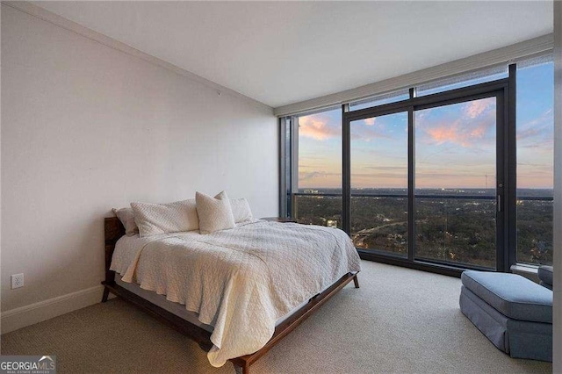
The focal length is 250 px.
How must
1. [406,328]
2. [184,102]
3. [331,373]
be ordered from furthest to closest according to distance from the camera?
[184,102]
[406,328]
[331,373]

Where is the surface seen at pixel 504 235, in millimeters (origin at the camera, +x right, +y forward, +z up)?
(2539, 2811, -554)

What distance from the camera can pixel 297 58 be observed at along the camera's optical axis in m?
2.93

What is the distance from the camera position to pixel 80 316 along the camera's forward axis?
86.0 inches

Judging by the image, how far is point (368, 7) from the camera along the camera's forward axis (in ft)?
6.91

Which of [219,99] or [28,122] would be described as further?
[219,99]

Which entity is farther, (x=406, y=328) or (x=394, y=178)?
(x=394, y=178)

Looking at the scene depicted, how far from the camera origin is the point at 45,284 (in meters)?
2.14

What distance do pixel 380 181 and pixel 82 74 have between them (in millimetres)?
3853

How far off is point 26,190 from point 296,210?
3770 mm

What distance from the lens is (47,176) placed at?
7.04 feet

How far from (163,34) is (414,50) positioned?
8.78 feet

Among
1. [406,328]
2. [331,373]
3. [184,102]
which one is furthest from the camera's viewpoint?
[184,102]

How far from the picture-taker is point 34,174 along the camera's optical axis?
2.08 metres

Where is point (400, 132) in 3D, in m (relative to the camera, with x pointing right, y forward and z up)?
(1.75, 3.62, 0.80)

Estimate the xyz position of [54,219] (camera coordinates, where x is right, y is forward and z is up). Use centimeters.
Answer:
(-201, 219, -29)

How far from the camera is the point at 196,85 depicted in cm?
337

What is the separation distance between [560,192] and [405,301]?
2.18 metres

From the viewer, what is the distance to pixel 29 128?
205 cm

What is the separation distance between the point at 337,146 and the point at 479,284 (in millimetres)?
2747

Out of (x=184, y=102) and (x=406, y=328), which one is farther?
(x=184, y=102)

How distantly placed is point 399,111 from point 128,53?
3.48 m

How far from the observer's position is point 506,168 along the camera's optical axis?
110 inches
